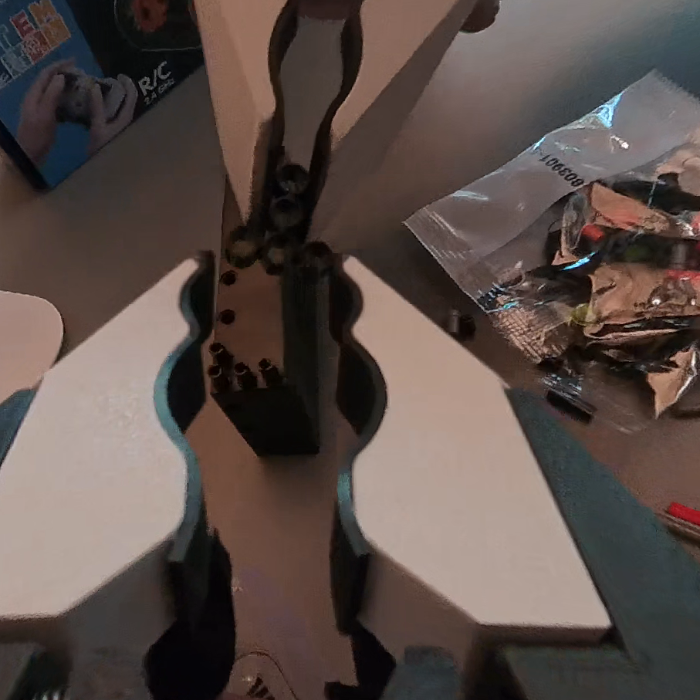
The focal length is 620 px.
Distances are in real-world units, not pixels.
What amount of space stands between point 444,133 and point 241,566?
0.712 feet

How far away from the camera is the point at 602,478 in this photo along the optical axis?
0.277ft

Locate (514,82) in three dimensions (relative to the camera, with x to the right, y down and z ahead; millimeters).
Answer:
(78, -132, 314)

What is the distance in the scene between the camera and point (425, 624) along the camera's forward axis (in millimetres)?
68

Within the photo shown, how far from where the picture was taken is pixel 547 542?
0.247ft

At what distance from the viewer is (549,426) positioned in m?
0.092

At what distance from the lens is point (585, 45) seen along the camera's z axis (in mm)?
319

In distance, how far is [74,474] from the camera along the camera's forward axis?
0.076 meters

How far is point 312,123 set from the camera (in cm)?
32.7

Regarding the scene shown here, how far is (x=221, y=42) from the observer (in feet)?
0.414

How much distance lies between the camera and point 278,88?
12.9 cm

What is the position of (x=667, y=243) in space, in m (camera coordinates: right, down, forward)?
(0.114, -0.040, 0.244)

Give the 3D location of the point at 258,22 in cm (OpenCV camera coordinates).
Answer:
(-2.0, -6.8, 12.4)
